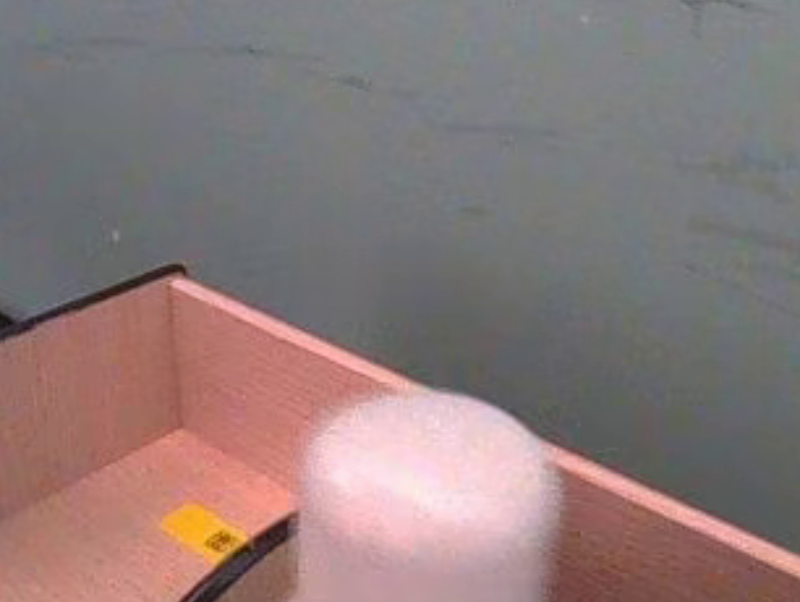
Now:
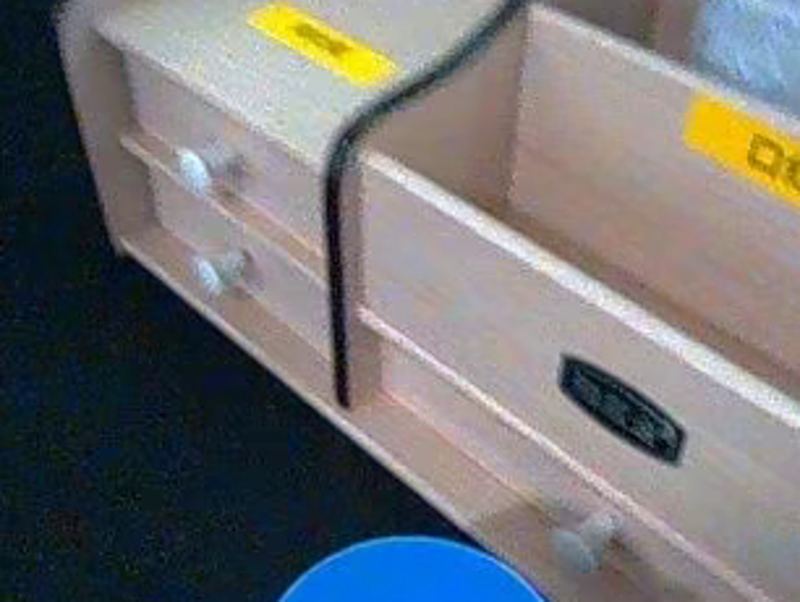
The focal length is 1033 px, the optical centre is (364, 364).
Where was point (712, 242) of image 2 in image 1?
out of view
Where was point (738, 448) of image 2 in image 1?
out of view
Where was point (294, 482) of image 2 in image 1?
out of view
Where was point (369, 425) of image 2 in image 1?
out of view
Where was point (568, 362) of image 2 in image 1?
out of view
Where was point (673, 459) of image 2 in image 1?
out of view
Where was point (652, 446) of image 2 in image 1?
out of view
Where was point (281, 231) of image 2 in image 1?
out of view
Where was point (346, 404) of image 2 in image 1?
out of view
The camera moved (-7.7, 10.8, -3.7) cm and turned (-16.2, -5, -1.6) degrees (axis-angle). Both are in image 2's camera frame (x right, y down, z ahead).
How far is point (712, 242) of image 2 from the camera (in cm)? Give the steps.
Same point in image 1: out of view, so can't triangulate
Depth by eye ~ 24.1 cm
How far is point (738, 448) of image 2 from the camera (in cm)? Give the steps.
Same point in image 1: out of view, so can't triangulate
Depth by eye ~ 18.9 cm
